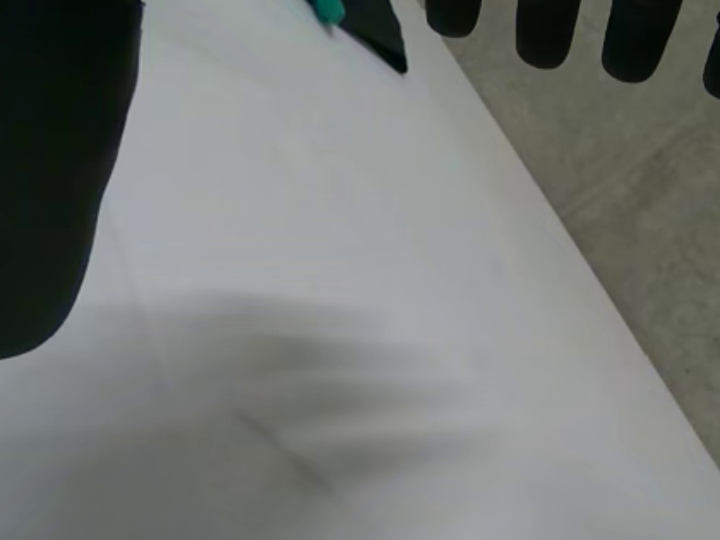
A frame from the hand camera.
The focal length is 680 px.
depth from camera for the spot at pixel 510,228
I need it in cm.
54.5 cm from the camera.
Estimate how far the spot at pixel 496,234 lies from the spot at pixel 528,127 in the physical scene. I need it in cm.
About 28.9 cm apart.
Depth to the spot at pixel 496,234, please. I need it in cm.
Its depth is about 51.1 cm.
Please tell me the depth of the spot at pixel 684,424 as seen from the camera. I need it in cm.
Around 58.2 cm.
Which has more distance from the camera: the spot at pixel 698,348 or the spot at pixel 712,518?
It's the spot at pixel 698,348.
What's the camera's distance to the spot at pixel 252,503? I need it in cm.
20.0 cm, roughly.
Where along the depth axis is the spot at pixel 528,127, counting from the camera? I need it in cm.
Looks like 75.3 cm.
